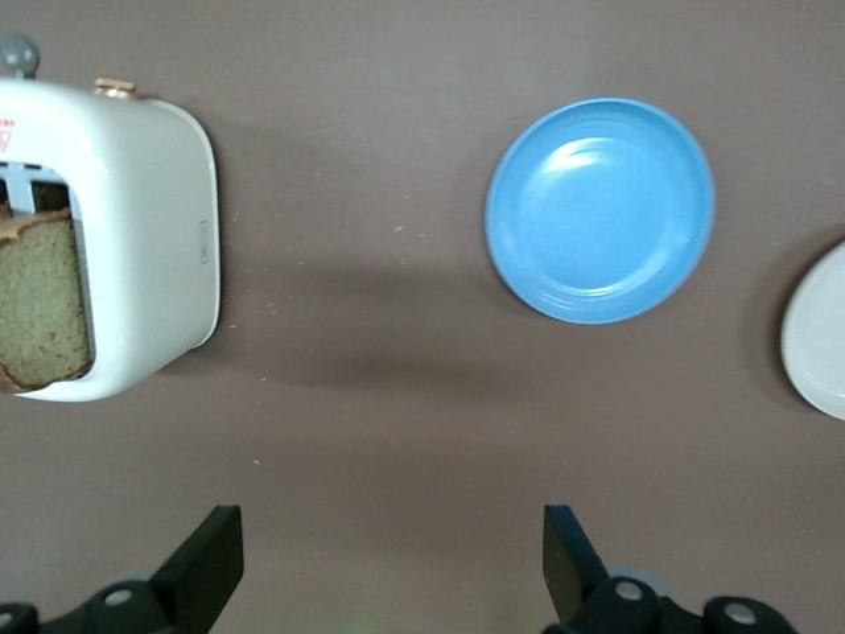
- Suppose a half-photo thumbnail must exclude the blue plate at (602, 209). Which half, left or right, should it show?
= left
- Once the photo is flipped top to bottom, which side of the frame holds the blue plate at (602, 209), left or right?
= right
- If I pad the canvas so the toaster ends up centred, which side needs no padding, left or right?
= right
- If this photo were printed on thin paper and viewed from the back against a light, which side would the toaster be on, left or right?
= right
